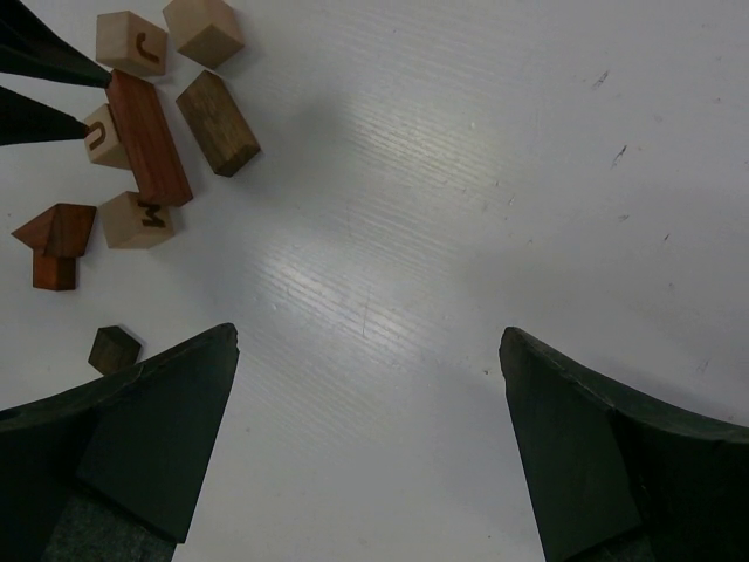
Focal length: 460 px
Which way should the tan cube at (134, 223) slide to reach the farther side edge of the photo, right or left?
right
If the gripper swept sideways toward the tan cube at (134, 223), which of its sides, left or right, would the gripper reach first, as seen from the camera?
right
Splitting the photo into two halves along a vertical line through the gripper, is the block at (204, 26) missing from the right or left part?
right
